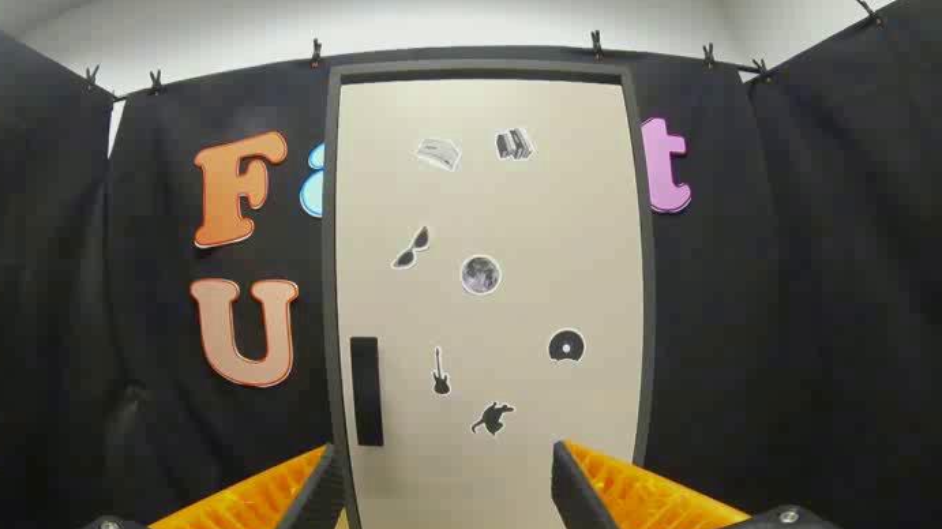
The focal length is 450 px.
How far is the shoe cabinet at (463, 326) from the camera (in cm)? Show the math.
Physical size ≈ 33.8 cm
Edges: (338, 326), (645, 326)
Size in pixels = 645 - 338 = 307 px
Depth = focal length · physical size / size in pixels = 450 · 33.8 / 307 = 49.5 cm
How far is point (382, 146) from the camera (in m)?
0.469
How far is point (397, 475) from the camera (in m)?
0.470
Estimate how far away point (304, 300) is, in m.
0.965
